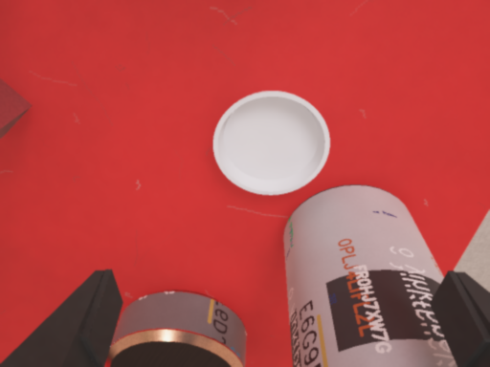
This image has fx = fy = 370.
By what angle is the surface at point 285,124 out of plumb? 90 degrees
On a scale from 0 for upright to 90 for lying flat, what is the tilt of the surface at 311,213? 0 degrees
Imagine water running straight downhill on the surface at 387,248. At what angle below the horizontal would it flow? 90 degrees
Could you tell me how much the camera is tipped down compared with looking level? 56 degrees
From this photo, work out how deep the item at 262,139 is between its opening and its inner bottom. 7 millimetres
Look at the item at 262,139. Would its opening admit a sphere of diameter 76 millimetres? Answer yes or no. no
